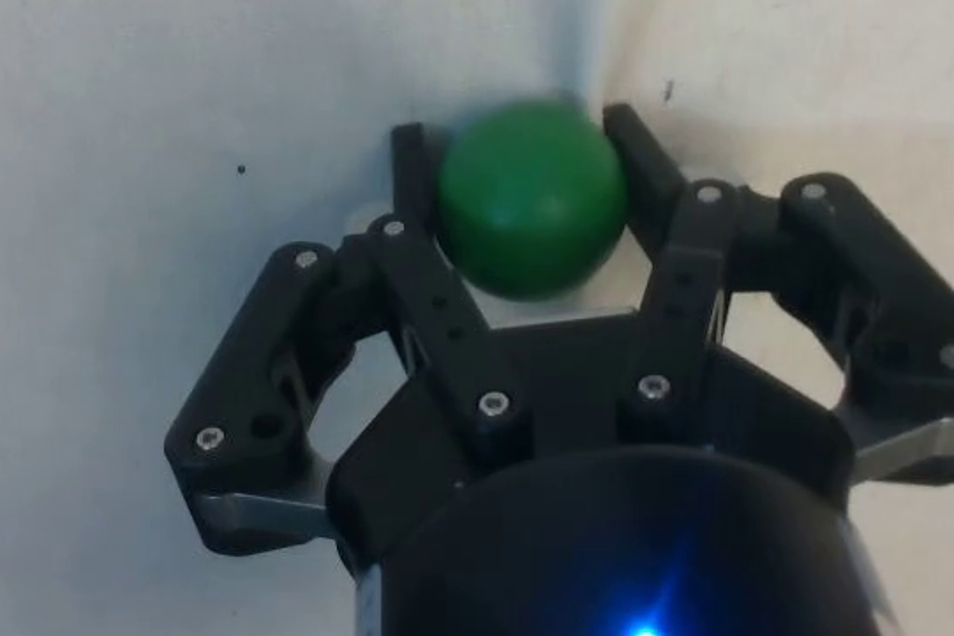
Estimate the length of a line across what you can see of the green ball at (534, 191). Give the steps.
True span: about 4.5 cm
Edges: (534, 99), (534, 300)
Span in pixels = 300 - 99 = 201 px
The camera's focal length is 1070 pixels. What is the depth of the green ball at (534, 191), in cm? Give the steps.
Distance = focal length * true span / span in pixels = 1070 * 4.5 / 201 = 24.0 cm
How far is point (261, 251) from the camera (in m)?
0.28
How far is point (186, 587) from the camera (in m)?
0.38
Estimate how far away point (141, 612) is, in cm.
39.0
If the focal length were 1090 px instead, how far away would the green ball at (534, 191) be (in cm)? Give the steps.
Distance = focal length * true span / span in pixels = 1090 * 4.5 / 201 = 24.4 cm
